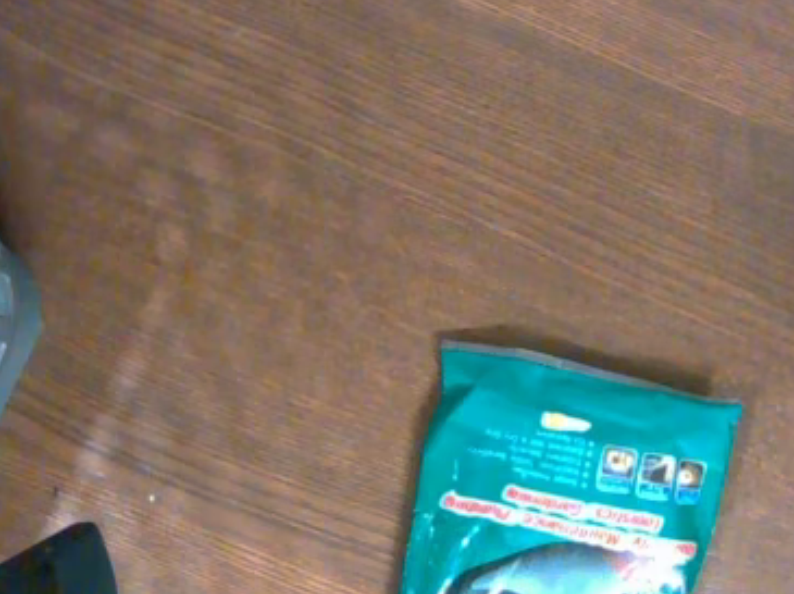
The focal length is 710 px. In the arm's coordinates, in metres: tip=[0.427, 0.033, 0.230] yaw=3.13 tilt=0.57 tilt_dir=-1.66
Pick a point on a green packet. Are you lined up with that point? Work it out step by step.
Green packet: pixel (577, 453)
Spot straight below the gripper: (438, 438)
Error right in the picture ≈ 0.061 m
Error up in the picture ≈ -0.005 m
Picture right, in the arm's axes = (cos(yaw), sin(yaw)) = (cos(3.13), sin(3.13)) = (-1.000, 0.012)
Picture up, in the arm's axes = (-sin(yaw), cos(yaw)) = (-0.012, -1.000)
Move = error right × picture right + error up × picture up = 0.061 × (-1.000, 0.012) + (-0.005) × (-0.012, -1.000) = (-0.061, 0.006) m
Target = tip + move = (0.427, 0.033) + (-0.061, 0.006) = (0.366, 0.039) m
Distance to move = √((-0.061)² + 0.006²) = 0.061 m
Lined up (within 0.02 m)? 0.061 ≥ 0.02, so no
